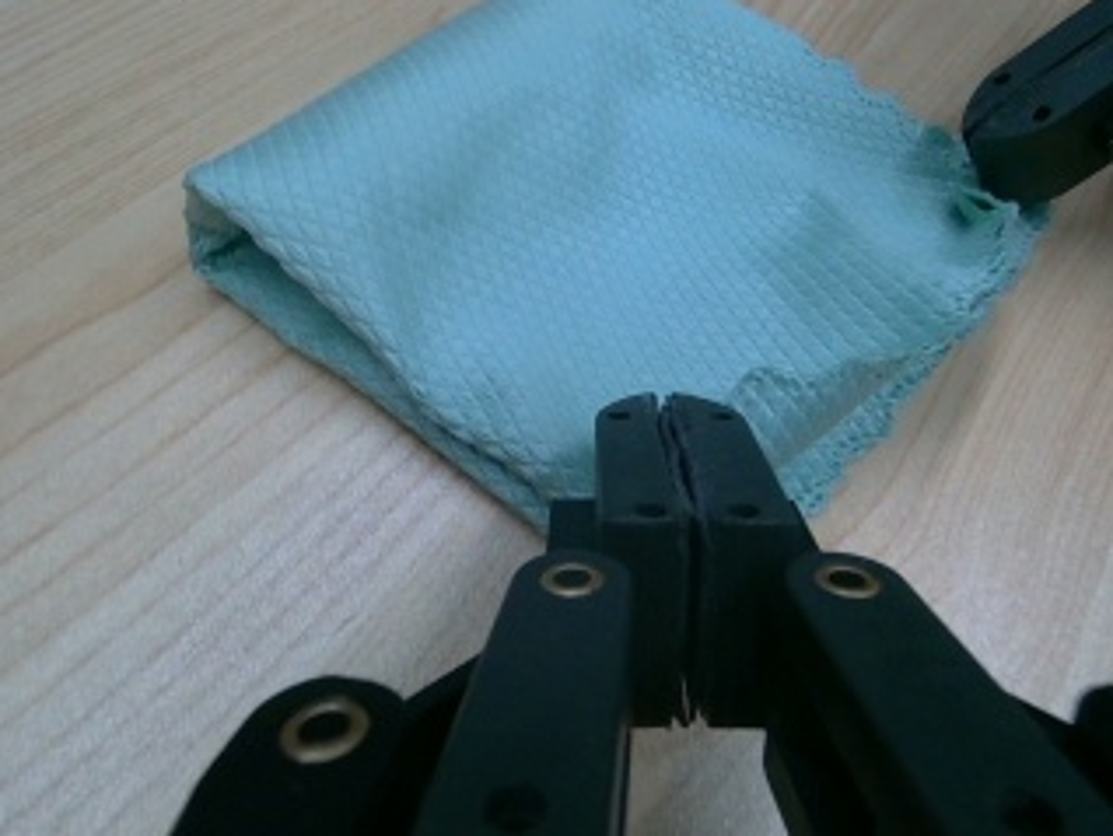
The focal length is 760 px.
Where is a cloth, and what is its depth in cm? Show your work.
Position in the image: (607, 204)
Edge pixels: (379, 63), (881, 432)
Apparent span = sqrt((881 - 379)^2 + (432 - 63)^2) = 623 px
Physical span ≈ 10.8 cm
Distance from the camera = focal length * physical span / apparent span = 760 * 10.8 / 623 = 13.2 cm
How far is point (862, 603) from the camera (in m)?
0.066
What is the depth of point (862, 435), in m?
0.115
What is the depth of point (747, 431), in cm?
9.3
